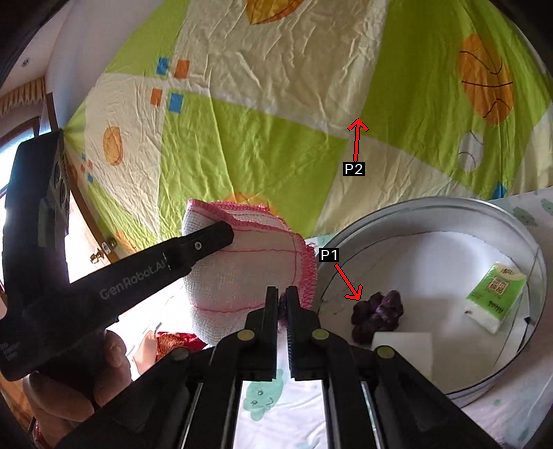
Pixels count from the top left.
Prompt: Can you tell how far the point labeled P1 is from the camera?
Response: Roughly 245 millimeters.

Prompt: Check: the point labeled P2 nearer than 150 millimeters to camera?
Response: Nope.

